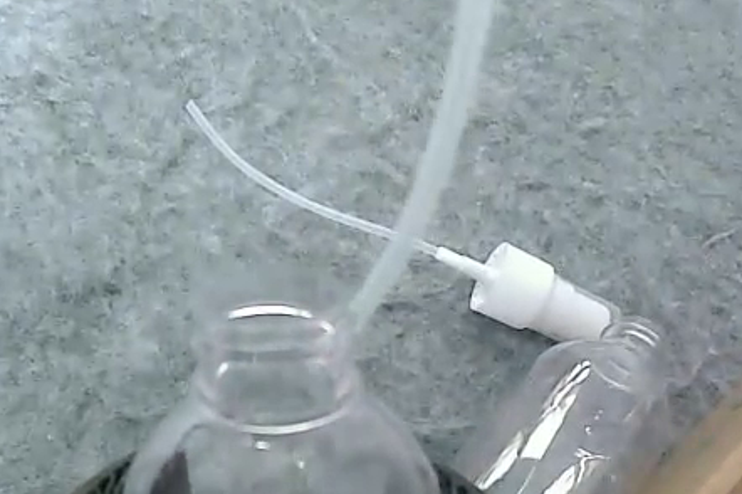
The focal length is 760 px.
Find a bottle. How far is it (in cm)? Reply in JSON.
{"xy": [556, 459], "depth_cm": 21.7}
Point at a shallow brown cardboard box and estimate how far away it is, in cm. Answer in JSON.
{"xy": [732, 459], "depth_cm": 16.9}
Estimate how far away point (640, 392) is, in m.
0.234
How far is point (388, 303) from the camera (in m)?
0.231
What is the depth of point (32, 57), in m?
0.249
